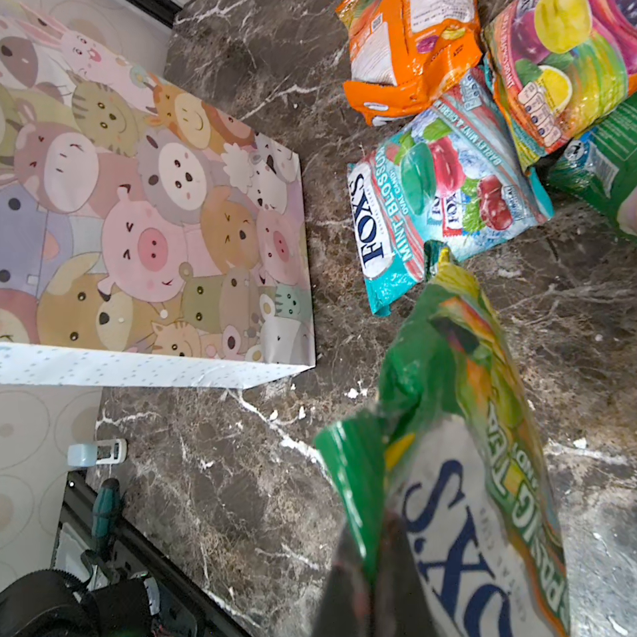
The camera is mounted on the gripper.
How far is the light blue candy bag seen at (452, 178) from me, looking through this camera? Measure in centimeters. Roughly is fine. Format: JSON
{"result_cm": 29}

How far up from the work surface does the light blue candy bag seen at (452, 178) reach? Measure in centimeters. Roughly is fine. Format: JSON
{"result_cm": 4}

